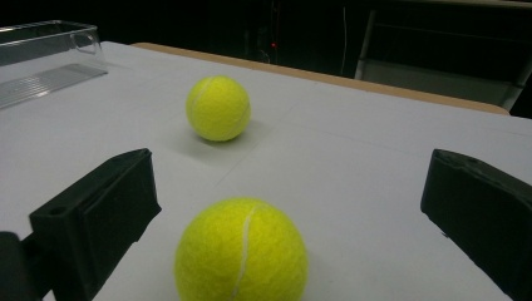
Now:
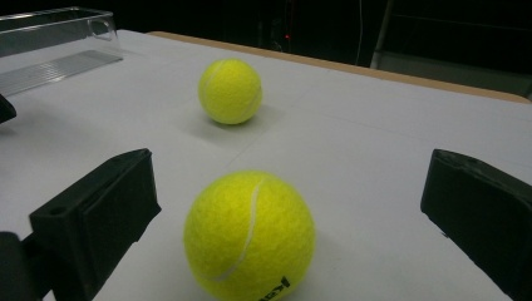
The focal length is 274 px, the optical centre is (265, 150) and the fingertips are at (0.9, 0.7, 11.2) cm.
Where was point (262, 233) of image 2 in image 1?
[255, 266]
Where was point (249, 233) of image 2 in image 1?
[242, 267]
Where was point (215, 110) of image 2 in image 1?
[203, 128]
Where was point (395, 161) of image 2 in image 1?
[382, 175]
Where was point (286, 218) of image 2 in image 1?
[279, 249]
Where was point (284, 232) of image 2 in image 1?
[277, 264]
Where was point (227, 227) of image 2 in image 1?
[219, 261]
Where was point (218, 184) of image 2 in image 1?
[209, 214]
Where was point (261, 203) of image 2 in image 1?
[253, 235]
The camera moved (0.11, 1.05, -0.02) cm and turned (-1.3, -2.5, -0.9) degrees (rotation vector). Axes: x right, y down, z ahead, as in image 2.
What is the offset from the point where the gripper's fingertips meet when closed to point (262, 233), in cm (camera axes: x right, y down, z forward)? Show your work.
In image 1: (255, 266)
Lens distortion: small
Corrected for the turn = (255, 266) rotated by (1.3, 2.5, 0.9) degrees = (265, 259)
Shift in y = 259 - 233 = 26 px
Pixels from centre = 259 - 150 = 109 px
Depth = (focal length × move down - pixels from centre × move ahead) / shift = (274 × 1.05 - 109 × (-0.02)) / 26 = (287.7 - (-2.18)) / 26 = 289.88 / 26 = 11.1 cm
Right of the camera = (x - centre x) × depth / focal length = (262 - 265) × 11.1 / 274 = -0.1 cm
Down from the camera = (y - centre y) × depth / focal length = (233 - 150) × 11.1 / 274 = 3.4 cm
From the fingertips = (right, down, depth) - fingertips = (-0.1, 3.4, 11.1) - (0.9, 0.7, 11.2) = (-1.0, 2.7, -0.1) cm
Between the fingers? no
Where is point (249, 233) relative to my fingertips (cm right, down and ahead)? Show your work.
In image 1: (242, 267)
Lens distortion: small
Corrected for the turn = (242, 267) rotated by (1.3, 2.5, 0.9) degrees = (252, 259)
Shift in y = 259 - 233 = 26 px
Pixels from centre = 259 - 150 = 109 px
Depth = (focal length × move down - pixels from centre × move ahead) / shift = (274 × 1.05 - 109 × (-0.02)) / 26 = (287.7 - (-2.18)) / 26 = 289.88 / 26 = 11.1 cm
Right of the camera = (x - centre x) × depth / focal length = (249 - 265) × 11.1 / 274 = -0.6 cm
Down from the camera = (y - centre y) × depth / focal length = (233 - 150) × 11.1 / 274 = 3.4 cm
From the fingertips = (right, down, depth) - fingertips = (-0.6, 3.4, 11.1) - (0.9, 0.7, 11.2) = (-1.5, 2.7, -0.1) cm
Between the fingers? no
